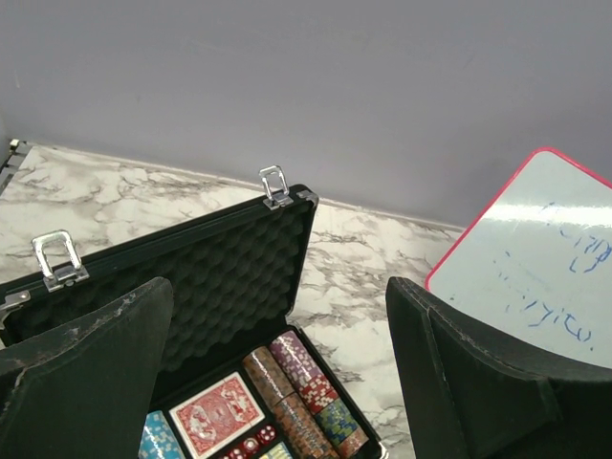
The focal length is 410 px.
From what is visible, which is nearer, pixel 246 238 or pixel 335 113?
pixel 246 238

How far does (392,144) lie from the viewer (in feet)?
2.294

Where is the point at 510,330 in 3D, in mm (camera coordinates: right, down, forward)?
(317, 157, 642)

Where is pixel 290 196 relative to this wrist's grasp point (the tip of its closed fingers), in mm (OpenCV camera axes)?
(-7, -54, 270)

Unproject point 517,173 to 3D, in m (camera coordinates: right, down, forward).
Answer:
(0.335, -0.089, 0.657)

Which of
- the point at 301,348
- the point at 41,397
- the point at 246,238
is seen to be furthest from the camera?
the point at 301,348

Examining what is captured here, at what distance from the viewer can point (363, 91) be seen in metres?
0.624

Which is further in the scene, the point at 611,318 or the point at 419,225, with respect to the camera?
the point at 419,225

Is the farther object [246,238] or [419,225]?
[419,225]

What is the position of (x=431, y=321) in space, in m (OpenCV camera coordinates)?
(0.031, 0.023, 0.102)

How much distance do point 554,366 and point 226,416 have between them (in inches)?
18.32

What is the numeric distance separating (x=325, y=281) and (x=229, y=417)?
0.868 feet

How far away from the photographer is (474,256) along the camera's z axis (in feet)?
2.197

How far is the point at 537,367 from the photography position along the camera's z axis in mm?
69

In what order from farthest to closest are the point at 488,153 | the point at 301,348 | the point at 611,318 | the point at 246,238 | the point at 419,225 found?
the point at 419,225 > the point at 488,153 > the point at 611,318 > the point at 301,348 > the point at 246,238

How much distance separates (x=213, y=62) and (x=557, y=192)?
0.549 metres

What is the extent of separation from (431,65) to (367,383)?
46.0 centimetres

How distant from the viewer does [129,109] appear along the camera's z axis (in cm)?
64.3

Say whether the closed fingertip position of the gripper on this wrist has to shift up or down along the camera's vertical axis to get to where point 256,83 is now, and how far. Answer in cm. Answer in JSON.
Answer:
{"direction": "up", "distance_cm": 23.6}

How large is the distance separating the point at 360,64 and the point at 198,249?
37.1cm

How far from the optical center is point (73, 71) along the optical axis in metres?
0.593

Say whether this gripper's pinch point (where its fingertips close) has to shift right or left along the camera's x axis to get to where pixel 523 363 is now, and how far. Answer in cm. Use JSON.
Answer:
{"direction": "right", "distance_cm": 4.7}

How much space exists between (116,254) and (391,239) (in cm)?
54.1

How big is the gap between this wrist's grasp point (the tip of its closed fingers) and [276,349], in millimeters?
402

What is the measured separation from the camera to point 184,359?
47.5 cm

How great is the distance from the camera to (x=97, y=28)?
21.58 inches

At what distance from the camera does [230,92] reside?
62.2 cm
